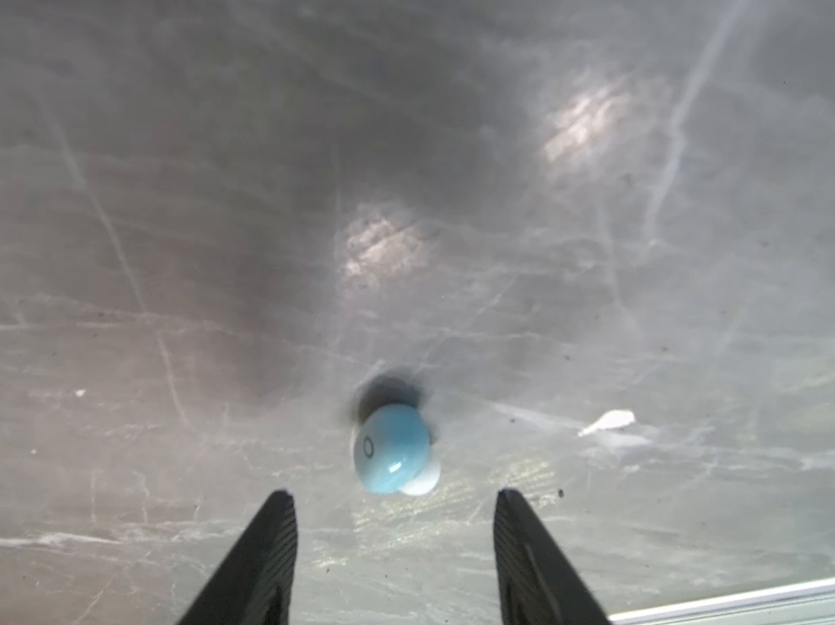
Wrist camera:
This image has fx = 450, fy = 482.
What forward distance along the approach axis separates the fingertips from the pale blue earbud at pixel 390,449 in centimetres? 1.0 cm
